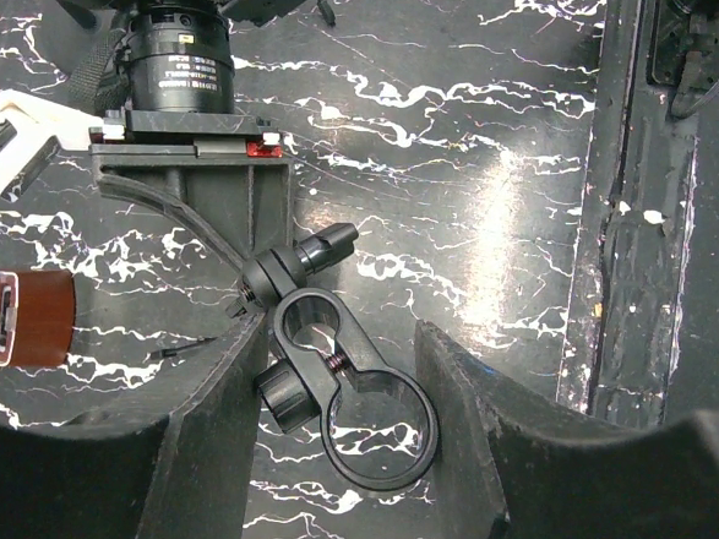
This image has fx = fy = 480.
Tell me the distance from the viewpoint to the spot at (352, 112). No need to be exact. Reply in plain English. 19 inches, roughly.
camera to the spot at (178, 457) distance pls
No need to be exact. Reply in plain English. I'd estimate 3 inches.
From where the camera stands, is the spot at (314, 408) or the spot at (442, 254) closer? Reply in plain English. I'd say the spot at (314, 408).
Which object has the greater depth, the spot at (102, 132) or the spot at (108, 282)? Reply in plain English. Looks like the spot at (108, 282).
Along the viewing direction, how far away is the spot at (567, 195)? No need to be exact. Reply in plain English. Somewhere near 18 inches.
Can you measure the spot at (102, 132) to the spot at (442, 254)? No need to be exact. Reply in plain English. 12 inches
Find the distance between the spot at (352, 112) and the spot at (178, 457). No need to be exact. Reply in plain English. Looks like 17 inches.
